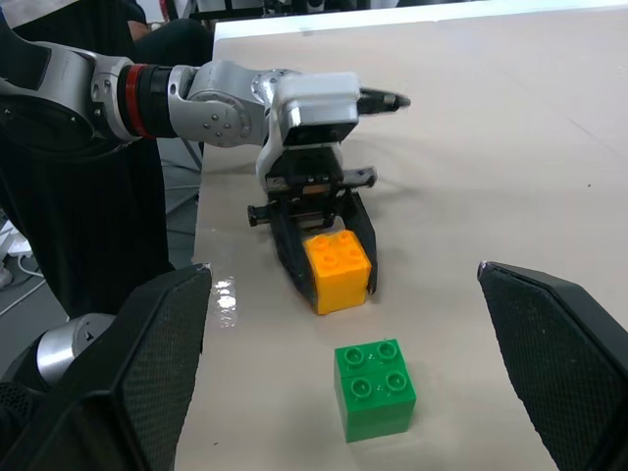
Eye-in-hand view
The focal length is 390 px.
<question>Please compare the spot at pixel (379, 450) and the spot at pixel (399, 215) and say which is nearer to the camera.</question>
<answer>the spot at pixel (379, 450)</answer>
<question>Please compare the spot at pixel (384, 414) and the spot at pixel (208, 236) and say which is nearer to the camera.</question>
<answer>the spot at pixel (384, 414)</answer>
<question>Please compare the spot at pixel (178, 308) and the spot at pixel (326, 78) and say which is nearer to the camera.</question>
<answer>the spot at pixel (178, 308)</answer>
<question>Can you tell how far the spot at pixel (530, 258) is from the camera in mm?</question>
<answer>262 mm</answer>
